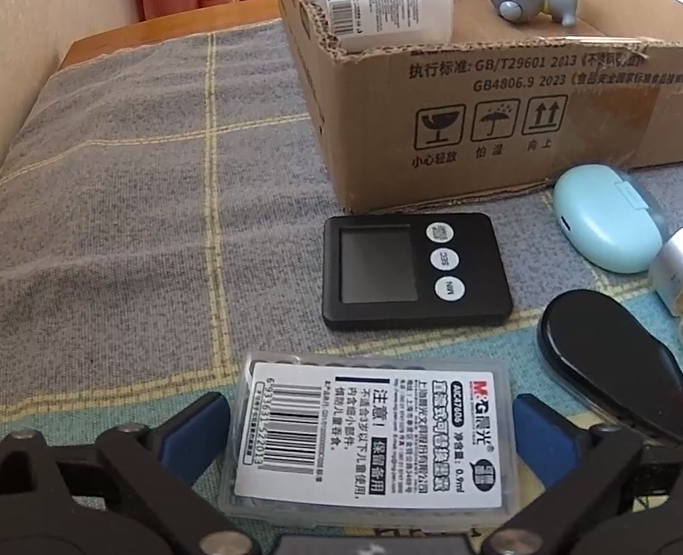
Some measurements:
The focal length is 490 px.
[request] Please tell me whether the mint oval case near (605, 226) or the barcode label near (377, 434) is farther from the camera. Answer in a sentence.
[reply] Of the mint oval case near (605, 226) and the barcode label near (377, 434), the more distant from the viewpoint is the mint oval case.
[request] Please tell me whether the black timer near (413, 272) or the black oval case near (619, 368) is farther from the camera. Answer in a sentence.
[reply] Of the black timer near (413, 272) and the black oval case near (619, 368), the more distant from the viewpoint is the black timer.
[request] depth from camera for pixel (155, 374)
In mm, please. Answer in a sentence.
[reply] In this image, the depth of pixel (155, 374) is roughly 168 millimetres.
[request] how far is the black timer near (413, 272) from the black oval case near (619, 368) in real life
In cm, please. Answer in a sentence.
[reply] Going straight from the black oval case near (619, 368) to the black timer near (413, 272) covers 8.3 centimetres.
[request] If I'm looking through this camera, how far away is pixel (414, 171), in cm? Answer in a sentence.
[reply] The depth of pixel (414, 171) is 19.5 centimetres.
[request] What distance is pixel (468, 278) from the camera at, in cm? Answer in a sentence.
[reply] Seen from the camera, pixel (468, 278) lies at a depth of 17.8 centimetres.
